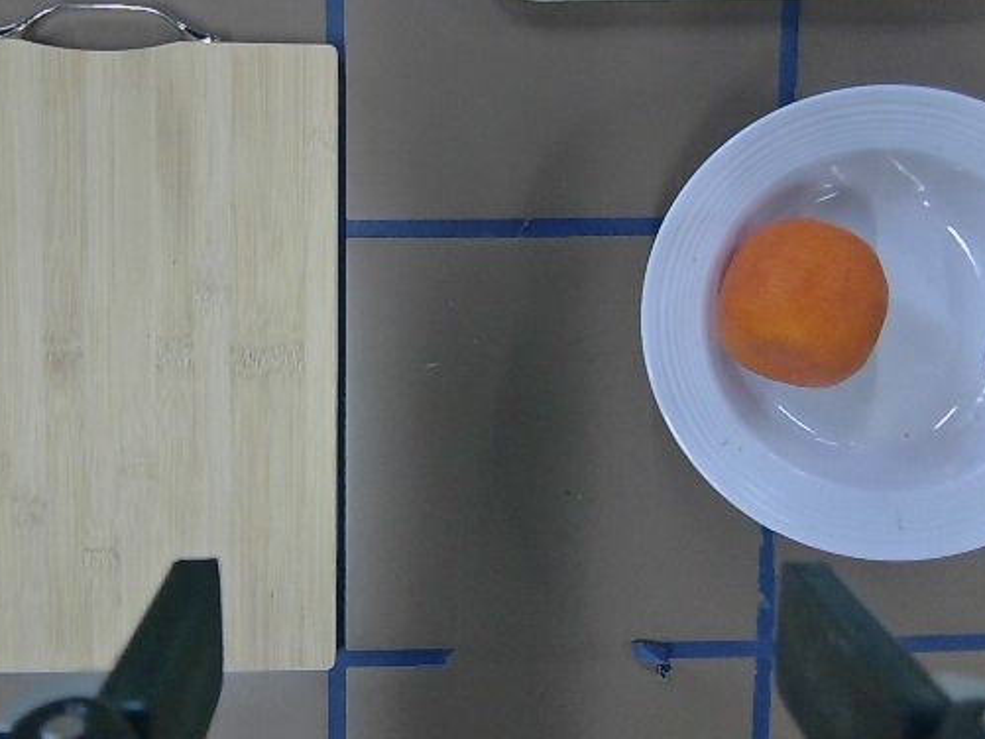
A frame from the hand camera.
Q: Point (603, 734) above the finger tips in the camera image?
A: No
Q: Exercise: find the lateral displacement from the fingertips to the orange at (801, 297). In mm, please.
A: Right 171 millimeters
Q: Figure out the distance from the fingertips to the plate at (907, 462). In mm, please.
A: Approx. 417 millimeters
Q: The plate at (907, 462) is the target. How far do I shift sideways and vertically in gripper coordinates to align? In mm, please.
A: Right 249 millimeters, down 83 millimeters
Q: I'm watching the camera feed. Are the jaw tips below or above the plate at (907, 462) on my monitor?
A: Below
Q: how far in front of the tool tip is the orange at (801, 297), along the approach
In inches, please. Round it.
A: Approx. 11 inches
